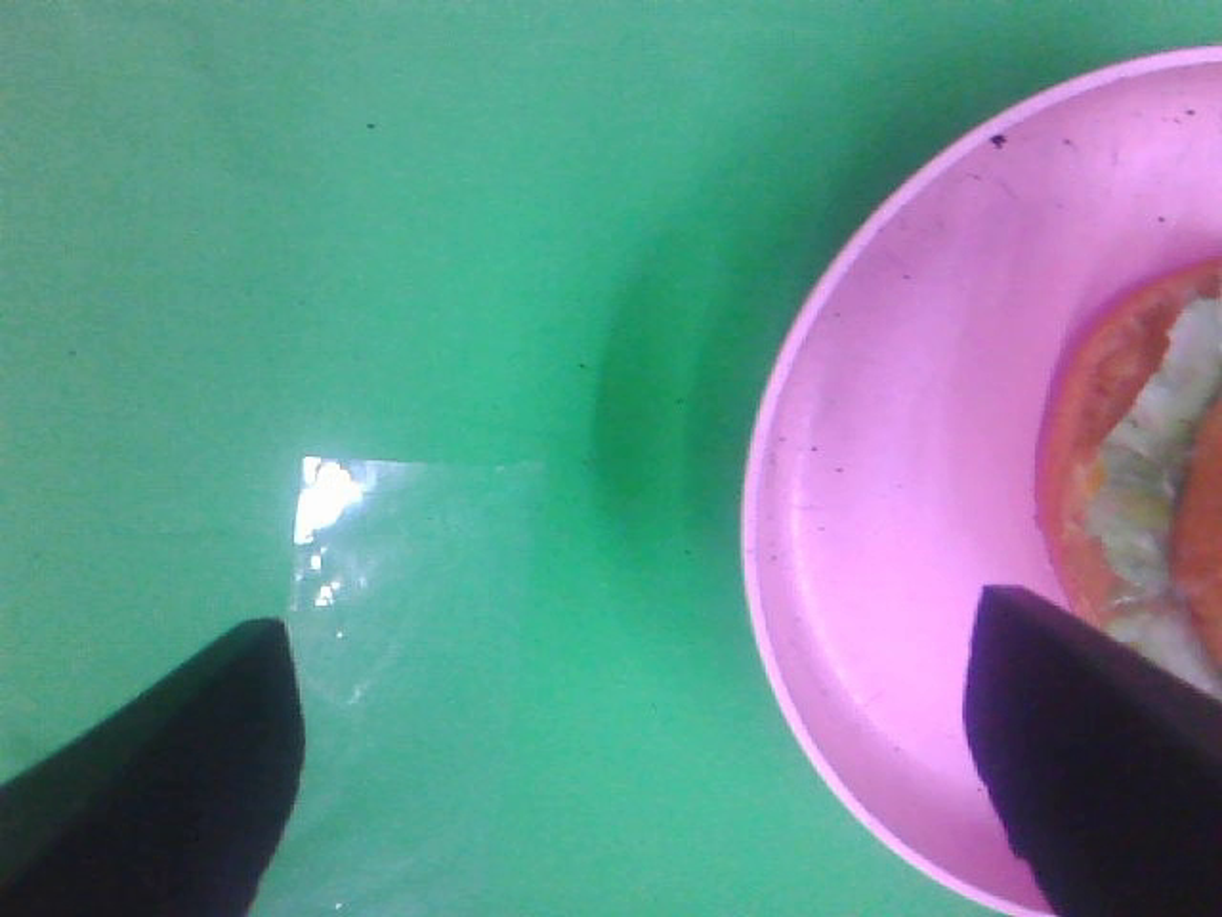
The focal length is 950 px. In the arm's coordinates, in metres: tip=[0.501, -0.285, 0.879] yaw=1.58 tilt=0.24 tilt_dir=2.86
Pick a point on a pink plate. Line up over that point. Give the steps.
Pink plate: pixel (888, 505)
Going straight down, the gripper lands at: (567, 486)
Error right in the picture: about 0.079 m
Error up in the picture: about -0.003 m
Picture right, in the arm's axes = (cos(yaw), sin(yaw)) = (cos(1.58), sin(1.58)) = (-0.009, 1.000)
Picture up, in the arm's axes = (-sin(yaw), cos(yaw)) = (-1.000, -0.009)
Move = error right * picture right + error up * picture up = 0.079 * (-0.009, 1.000) + (-0.003) * (-1.000, -0.009) = (0.002, 0.079) m
Target = tip + move = (0.501, -0.285) + (0.002, 0.079) = (0.503, -0.206) m
Length of the move = sqrt(0.002^2 + 0.079^2) = 0.079 m
Lined up before the move (within 0.02 m)? 0.079 >= 0.02, so no
